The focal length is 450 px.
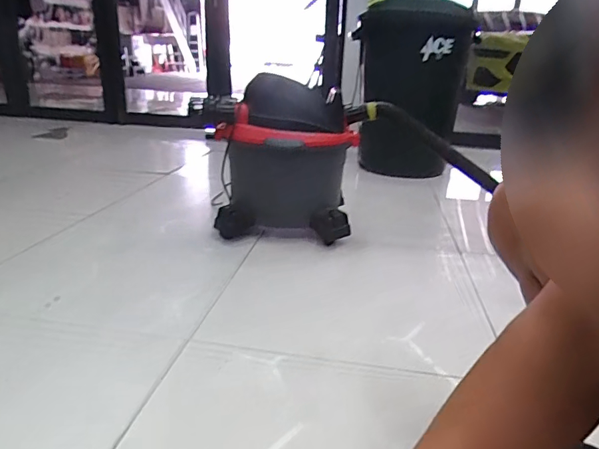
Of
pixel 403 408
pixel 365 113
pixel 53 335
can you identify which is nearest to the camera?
pixel 403 408

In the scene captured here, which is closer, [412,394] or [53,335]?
[412,394]

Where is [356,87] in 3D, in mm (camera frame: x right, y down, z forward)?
(283, -687, 2243)

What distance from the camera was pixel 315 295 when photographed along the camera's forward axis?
1.204 metres

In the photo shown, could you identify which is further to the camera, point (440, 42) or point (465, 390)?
point (440, 42)

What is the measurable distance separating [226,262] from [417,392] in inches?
27.36

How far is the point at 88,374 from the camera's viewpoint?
2.791 ft

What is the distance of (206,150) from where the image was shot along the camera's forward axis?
2767mm

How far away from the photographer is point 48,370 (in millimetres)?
835

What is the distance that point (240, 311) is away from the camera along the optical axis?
1.103m

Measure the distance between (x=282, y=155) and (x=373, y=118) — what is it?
0.330 m

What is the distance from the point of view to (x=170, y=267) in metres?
1.244

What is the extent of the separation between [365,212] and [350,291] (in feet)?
2.040

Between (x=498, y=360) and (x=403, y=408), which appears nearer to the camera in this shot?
(x=498, y=360)

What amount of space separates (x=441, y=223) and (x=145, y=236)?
1.251 metres

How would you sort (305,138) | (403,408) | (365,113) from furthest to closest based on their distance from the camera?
(365,113) → (305,138) → (403,408)

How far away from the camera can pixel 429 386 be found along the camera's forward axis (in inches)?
30.20

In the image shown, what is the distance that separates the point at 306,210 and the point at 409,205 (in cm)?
67.5

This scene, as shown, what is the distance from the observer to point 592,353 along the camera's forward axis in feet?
1.062

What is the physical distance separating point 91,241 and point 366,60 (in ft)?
4.863

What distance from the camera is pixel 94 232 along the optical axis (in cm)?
133.1

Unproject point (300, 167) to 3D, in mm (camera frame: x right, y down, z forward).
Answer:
(2, -163, 1267)

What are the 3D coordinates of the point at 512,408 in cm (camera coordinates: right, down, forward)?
(15.3, 13.3, 32.4)
